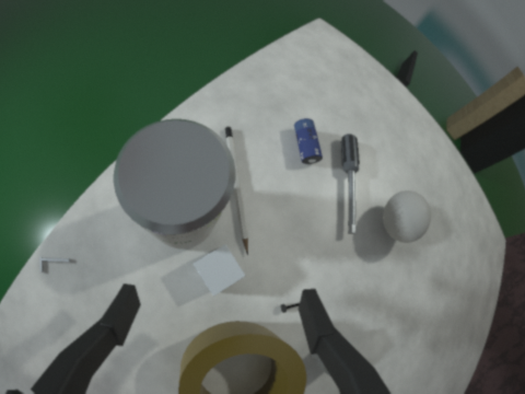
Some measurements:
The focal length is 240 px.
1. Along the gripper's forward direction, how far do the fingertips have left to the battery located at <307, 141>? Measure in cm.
16.4 centimeters
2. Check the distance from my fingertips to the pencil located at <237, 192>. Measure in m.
0.134 meters
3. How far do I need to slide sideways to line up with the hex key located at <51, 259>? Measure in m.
0.181 meters left
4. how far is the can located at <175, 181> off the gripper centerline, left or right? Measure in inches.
0.8 inches left
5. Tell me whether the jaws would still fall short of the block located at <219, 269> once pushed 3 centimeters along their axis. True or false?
true
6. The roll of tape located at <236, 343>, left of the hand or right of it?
right
